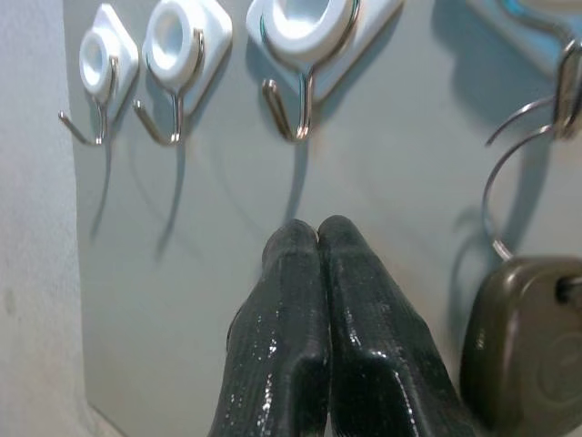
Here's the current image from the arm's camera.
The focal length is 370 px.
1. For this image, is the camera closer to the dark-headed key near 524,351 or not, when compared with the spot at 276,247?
yes
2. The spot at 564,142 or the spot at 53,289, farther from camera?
spot at 53,289
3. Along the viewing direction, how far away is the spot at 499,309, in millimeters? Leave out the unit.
67
